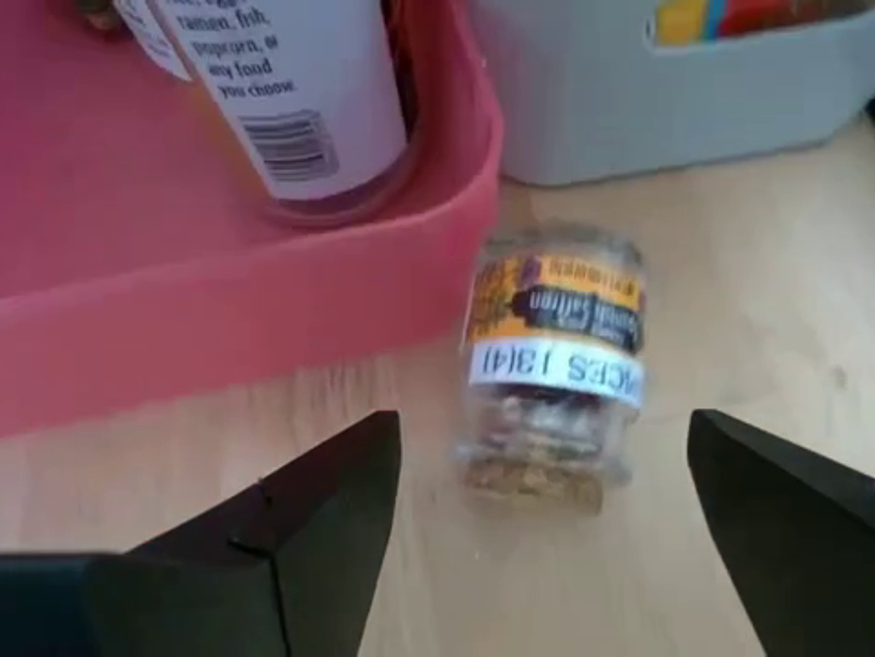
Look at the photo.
Quick one: is the white bottle at (x=292, y=92) leftward of the tool tip? Yes or no? yes
Robot hand: nearer to the grey container at (x=702, y=75) or to the red tray at (x=175, y=239)? grey container
What distance along the pointing axis separates the jaws from the white bottle at (x=292, y=92) in centimetres? Leave out the unit. 4.0
